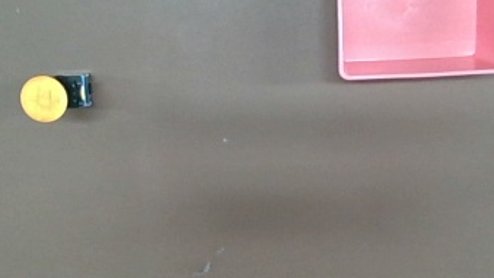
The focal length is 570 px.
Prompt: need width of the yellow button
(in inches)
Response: 1.5 in.

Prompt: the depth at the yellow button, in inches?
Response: 18.3 in.

